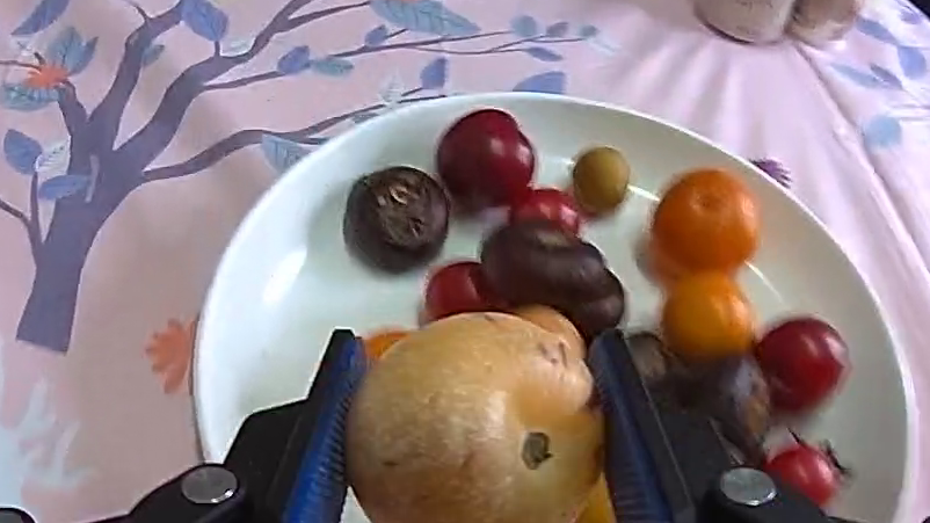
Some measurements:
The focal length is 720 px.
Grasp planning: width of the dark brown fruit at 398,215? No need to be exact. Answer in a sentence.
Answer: The span of the dark brown fruit at 398,215 from edge to edge is 4 centimetres.
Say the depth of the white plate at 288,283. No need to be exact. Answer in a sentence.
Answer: Judging by eye, the white plate at 288,283 is 25 centimetres from the camera.
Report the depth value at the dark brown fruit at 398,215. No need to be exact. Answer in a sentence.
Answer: The camera sees the dark brown fruit at 398,215 at a depth of 27 centimetres.
